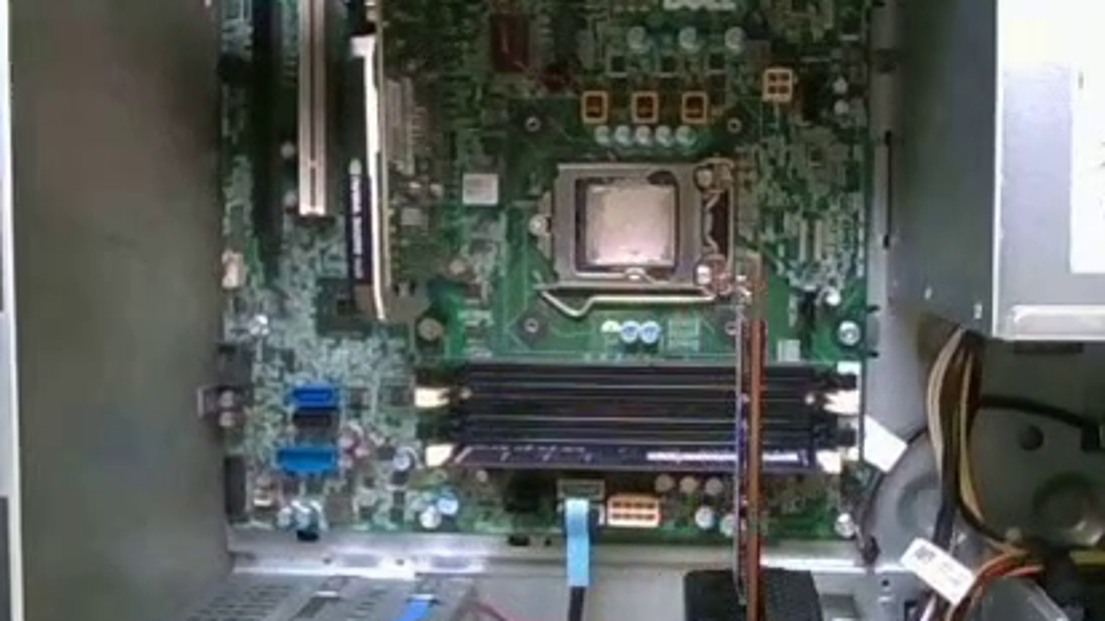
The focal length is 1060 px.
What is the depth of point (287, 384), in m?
0.403
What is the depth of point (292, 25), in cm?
39.5
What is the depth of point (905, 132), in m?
0.373
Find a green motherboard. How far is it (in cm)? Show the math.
Pixel: (622, 129)
Opposite edges: (226, 207), (865, 225)
Span in pixels = sqrt((865 - 226)**2 + (225 - 207)**2) = 639 px
Physical span ~ 24.1 cm
Depth = focal length * physical span / span in pixels = 1060 * 24.1 / 639 = 40.0 cm
